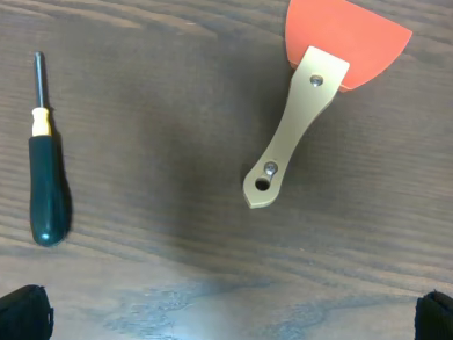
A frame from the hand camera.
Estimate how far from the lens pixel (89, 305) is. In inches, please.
9.9 in
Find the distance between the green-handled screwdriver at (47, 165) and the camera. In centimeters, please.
26.2 cm
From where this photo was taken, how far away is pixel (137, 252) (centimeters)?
26.0 cm
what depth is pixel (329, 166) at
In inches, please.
10.8 in
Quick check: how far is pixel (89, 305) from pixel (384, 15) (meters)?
0.316 m
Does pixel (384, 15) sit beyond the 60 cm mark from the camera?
no
